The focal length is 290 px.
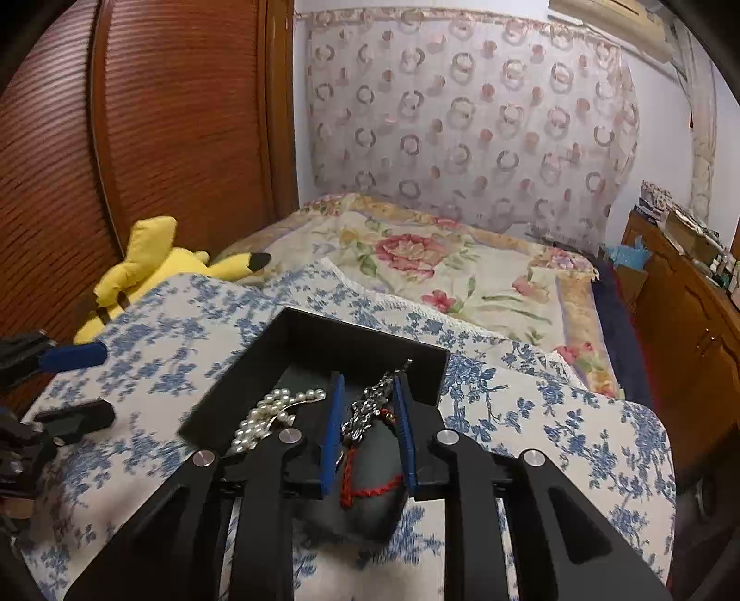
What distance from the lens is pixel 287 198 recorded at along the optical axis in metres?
1.501

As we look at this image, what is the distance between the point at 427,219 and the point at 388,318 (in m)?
0.721

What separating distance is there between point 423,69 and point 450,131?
0.469 m

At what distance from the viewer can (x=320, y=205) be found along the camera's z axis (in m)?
1.216

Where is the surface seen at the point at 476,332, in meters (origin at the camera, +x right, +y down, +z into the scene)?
(0.261, 0.049, 0.653)

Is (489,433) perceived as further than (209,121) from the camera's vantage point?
No

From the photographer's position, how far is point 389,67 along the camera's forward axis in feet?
4.423

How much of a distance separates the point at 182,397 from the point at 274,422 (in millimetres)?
103

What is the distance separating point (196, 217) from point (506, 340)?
3.330 feet

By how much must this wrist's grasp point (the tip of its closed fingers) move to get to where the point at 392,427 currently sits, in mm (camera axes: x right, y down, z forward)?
(17, 48, 66)

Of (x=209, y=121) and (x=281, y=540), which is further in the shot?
(x=209, y=121)

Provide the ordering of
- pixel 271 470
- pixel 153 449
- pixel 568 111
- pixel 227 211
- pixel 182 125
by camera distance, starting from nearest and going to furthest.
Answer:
pixel 271 470, pixel 153 449, pixel 182 125, pixel 227 211, pixel 568 111

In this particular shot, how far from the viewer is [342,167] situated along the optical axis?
192.5cm

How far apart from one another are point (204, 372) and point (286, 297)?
37.1cm

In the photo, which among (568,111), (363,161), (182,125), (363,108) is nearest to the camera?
(182,125)

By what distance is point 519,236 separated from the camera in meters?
1.747

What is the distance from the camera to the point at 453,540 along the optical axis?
1.80 inches

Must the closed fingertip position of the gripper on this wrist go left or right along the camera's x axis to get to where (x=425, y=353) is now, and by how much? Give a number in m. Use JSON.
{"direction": "right", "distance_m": 0.037}

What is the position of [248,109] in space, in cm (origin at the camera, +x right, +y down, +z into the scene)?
(-47.7, -80.5, 84.5)

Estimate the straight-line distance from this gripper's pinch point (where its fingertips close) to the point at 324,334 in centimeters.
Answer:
9.2

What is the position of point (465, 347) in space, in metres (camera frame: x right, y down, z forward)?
(0.218, 0.080, 0.611)

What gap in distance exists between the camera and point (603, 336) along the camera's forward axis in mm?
650

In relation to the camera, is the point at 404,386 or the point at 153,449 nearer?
the point at 404,386

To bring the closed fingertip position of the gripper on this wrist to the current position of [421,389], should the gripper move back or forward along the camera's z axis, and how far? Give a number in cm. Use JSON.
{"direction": "forward", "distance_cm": 6.4}

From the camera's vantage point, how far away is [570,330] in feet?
2.216

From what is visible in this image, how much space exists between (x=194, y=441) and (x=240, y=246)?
915 mm

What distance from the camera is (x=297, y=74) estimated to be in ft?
4.931
